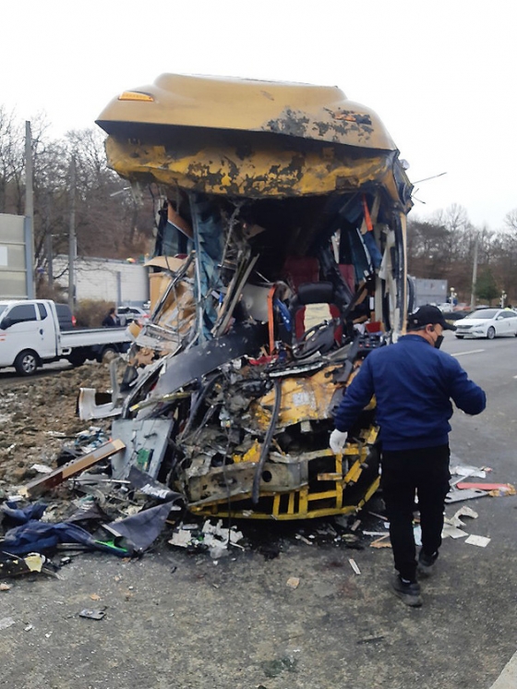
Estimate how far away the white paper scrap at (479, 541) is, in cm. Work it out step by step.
Edges: (466, 538), (488, 543)
True size ≈ 16.4 cm
Size in the image = √((488 − 466)² + (543 − 538)²) = 23 px
Focal length ≈ 590 px
Depth = focal length × true size / size in the image = 590 × 16.4 / 23 = 420.7 cm
